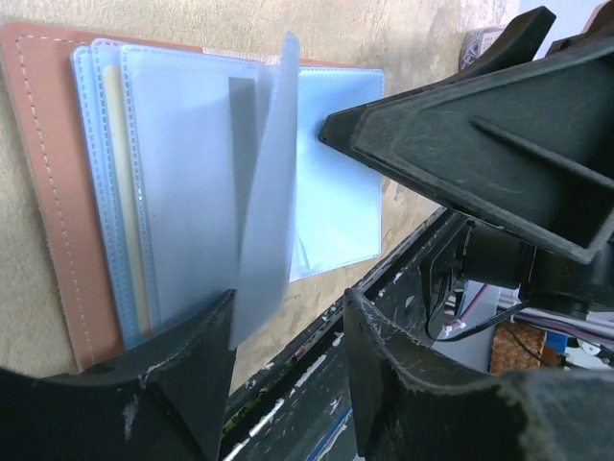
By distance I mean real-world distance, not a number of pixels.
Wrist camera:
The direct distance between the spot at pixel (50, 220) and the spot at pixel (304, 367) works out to 0.160m.
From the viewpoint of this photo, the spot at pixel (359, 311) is 0.114m away.
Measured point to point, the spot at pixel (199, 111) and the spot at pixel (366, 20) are 0.140m apart.
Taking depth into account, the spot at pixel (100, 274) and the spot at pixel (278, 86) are 0.090m apart.
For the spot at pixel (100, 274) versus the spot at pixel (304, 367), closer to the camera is the spot at pixel (100, 274).
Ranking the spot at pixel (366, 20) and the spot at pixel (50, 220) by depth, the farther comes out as the spot at pixel (366, 20).
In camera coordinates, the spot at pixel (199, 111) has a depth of 0.122m.
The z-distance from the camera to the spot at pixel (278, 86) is 0.140m.
